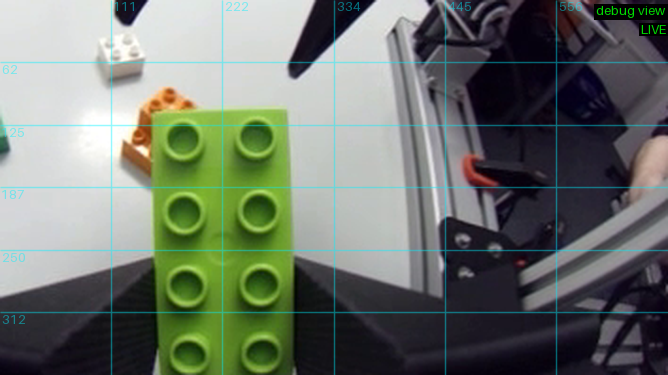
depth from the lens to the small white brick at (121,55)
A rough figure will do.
296 millimetres
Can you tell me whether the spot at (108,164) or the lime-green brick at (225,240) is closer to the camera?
the lime-green brick at (225,240)
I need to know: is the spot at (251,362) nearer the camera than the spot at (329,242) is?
yes
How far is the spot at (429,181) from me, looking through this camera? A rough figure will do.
363 millimetres
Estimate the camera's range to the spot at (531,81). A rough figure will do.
1852 millimetres
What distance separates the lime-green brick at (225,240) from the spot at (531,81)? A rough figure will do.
2072 millimetres
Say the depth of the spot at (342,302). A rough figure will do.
67 millimetres
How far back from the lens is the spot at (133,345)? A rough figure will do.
73 millimetres
